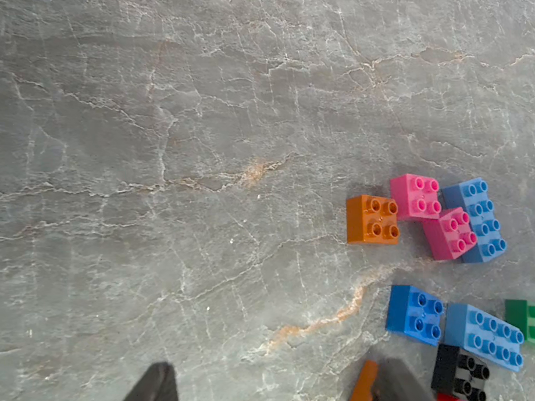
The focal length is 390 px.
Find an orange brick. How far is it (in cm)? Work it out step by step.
Pixel: (371, 213)
Edges: (346, 219), (396, 219)
Size in the image = 396 - 346 = 50 px
Actual size ≈ 3.8 cm
Distance = focal length · actual size / size in the image = 390 · 3.8 / 50 = 29.6 cm
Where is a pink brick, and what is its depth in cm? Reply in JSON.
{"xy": [413, 189], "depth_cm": 30.8}
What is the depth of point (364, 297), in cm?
28.8
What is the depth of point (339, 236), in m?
0.290
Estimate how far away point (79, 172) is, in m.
0.220
